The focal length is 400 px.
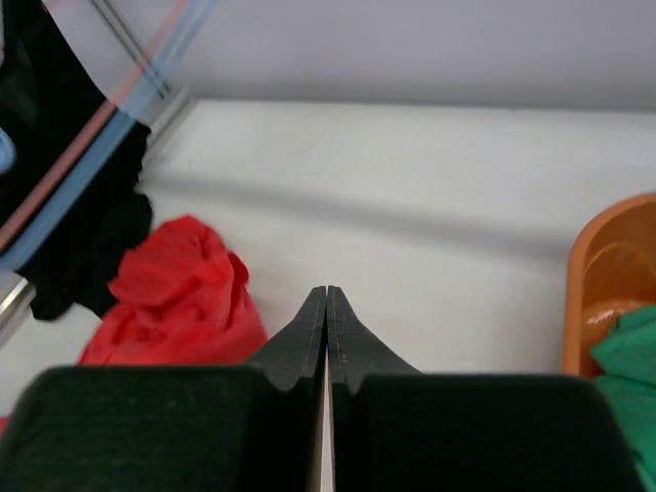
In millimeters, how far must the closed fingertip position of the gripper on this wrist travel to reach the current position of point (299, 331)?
49

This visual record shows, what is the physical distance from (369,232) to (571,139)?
0.30 metres

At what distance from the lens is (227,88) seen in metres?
0.83

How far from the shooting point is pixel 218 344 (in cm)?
47.0

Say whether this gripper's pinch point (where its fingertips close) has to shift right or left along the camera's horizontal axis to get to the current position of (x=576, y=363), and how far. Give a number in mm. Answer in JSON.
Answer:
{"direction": "right", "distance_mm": 147}

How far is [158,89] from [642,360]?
0.99 metres

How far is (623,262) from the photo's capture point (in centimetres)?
32.9

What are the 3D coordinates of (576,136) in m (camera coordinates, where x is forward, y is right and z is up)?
(0.535, 0.334, 0.155)

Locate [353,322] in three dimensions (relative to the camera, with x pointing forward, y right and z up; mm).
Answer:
(109, 6, -19)

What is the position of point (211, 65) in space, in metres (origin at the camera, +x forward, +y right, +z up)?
(0.790, -0.234, 0.370)

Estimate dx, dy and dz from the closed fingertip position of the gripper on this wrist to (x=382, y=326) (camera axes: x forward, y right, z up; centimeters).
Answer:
(31.2, 6.3, -6.9)

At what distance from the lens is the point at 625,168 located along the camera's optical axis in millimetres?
488

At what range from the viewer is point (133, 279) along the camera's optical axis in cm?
55.1

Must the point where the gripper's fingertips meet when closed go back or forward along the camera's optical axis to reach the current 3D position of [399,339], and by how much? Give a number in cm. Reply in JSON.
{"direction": "forward", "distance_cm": 29.8}

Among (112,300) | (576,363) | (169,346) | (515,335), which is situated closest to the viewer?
(576,363)

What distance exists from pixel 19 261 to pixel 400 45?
64.5cm

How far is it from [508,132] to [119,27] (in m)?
0.77

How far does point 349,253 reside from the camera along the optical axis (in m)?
0.53

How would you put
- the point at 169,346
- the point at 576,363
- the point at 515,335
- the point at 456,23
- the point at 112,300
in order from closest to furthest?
the point at 576,363
the point at 515,335
the point at 169,346
the point at 456,23
the point at 112,300

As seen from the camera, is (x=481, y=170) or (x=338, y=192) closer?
(x=481, y=170)

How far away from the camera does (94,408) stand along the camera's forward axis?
32 millimetres

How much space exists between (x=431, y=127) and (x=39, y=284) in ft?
2.14

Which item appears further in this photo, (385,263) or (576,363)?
(385,263)

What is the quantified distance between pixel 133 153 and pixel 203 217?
0.638ft

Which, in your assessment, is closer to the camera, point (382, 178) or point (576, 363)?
point (576, 363)

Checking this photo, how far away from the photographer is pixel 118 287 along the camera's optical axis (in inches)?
21.91

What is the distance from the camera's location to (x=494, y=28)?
0.53 metres
